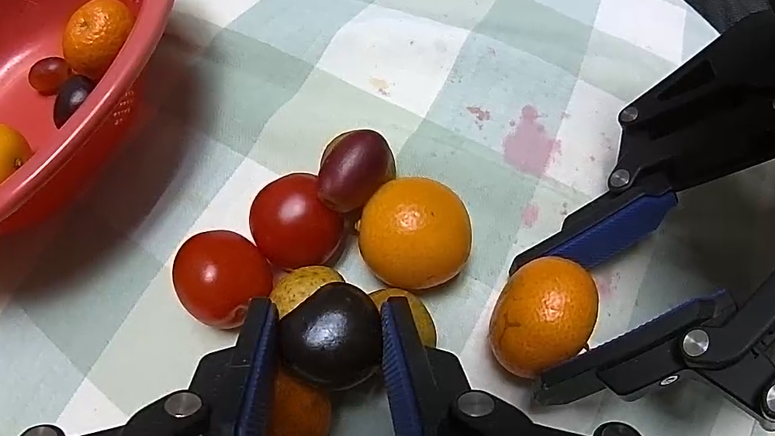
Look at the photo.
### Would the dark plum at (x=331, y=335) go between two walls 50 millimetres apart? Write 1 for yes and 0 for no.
1

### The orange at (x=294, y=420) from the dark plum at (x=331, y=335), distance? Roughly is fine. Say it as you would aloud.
Twenty-eight millimetres

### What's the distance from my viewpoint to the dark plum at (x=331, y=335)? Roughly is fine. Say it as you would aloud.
One hundred thirteen millimetres

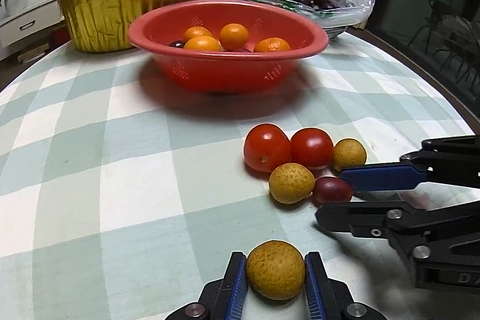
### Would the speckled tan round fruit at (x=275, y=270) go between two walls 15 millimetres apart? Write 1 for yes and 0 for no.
0

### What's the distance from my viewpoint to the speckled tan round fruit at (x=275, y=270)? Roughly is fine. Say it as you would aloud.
One hundred five millimetres

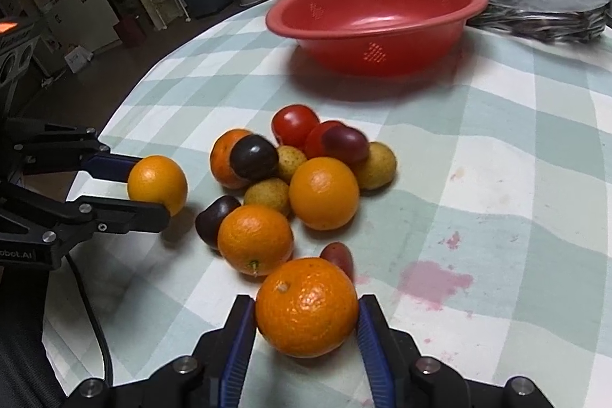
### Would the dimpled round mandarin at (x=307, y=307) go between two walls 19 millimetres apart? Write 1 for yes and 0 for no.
0

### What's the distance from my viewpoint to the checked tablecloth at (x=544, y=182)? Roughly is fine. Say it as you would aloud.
One hundred forty-nine millimetres

